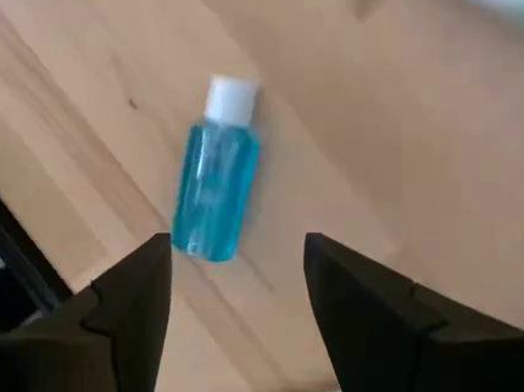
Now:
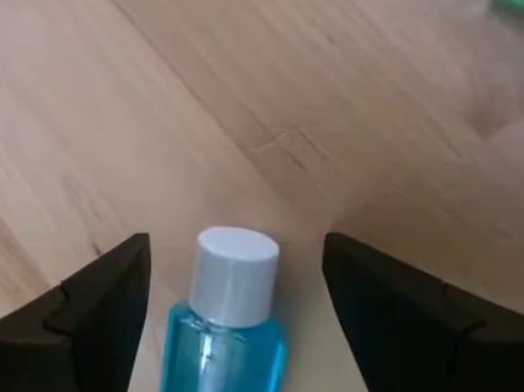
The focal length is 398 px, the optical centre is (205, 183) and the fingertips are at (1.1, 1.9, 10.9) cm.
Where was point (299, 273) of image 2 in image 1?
[268, 107]
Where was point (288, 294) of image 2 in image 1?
[262, 123]
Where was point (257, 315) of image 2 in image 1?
[243, 120]
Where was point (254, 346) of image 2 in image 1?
[240, 146]
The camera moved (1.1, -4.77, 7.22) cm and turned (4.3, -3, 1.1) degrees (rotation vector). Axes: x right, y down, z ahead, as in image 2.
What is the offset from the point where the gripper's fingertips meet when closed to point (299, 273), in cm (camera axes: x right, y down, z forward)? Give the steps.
In image 1: (268, 107)
Lens distortion: small
Corrected for the turn = (268, 107) rotated by (-4.3, 3, -1.1) degrees = (288, 136)
Shift in y = 136 - 273 = -137 px
Pixels from centre = 136 - 183 = -47 px
Depth = (focal length * move down - pixels from centre * move ahead) / shift = (398 * (-4.77) - (-47) * 7.22) / (-137) = (-1898.46 - (-339.34)) / (-137) = -1559.12 / (-137) = 11.4 cm
Right of the camera = (x - centre x) * depth / focal length = (299 - 205) * 11.4 / 398 = 2.7 cm
Down from the camera = (y - centre y) * depth / focal length = (273 - 183) * 11.4 / 398 = 2.6 cm
Offset = (right, down, depth) - fingertips = (2.7, 2.6, 11.4) - (1.1, 1.9, 10.9) = (1.6, 0.7, 0.5) cm
Would the fingertips close on that exact spot? yes
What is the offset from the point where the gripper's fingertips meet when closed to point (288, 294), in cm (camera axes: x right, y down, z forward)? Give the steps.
In image 1: (262, 123)
Lens distortion: small
Corrected for the turn = (262, 123) rotated by (-4.3, 3, -1.1) degrees = (282, 152)
Shift in y = 152 - 294 = -142 px
Pixels from centre = 152 - 183 = -31 px
Depth = (focal length * move down - pixels from centre * move ahead) / shift = (398 * (-4.77) - (-31) * 7.22) / (-142) = (-1898.46 - (-223.82)) / (-142) = -1674.64 / (-142) = 11.8 cm
Right of the camera = (x - centre x) * depth / focal length = (288 - 205) * 11.8 / 398 = 2.5 cm
Down from the camera = (y - centre y) * depth / focal length = (294 - 183) * 11.8 / 398 = 3.3 cm
Offset = (right, down, depth) - fingertips = (2.5, 3.3, 11.8) - (1.1, 1.9, 10.9) = (1.4, 1.4, 0.9) cm
Would the fingertips close on that exact spot? maybe
